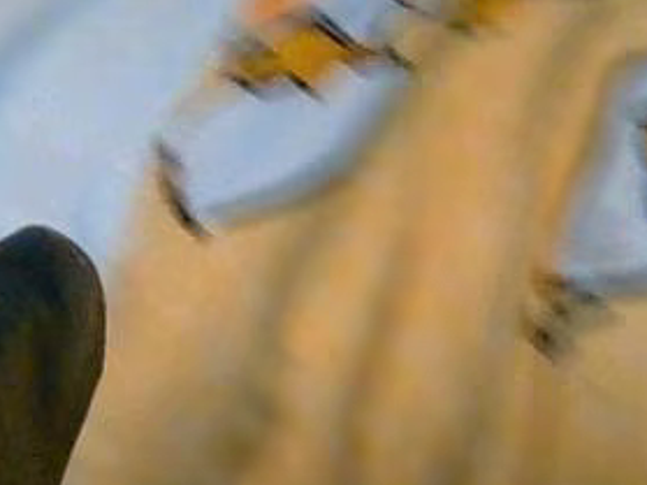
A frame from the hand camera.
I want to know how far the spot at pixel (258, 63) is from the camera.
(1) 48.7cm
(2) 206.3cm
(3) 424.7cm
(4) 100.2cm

1

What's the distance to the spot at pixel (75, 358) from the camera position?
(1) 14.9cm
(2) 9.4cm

2

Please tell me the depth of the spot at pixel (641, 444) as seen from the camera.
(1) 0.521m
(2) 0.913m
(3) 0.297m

3

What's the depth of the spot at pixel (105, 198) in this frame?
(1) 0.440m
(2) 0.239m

1

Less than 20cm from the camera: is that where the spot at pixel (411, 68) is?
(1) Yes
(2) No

2

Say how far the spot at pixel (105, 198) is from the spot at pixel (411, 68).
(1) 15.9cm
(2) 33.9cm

1

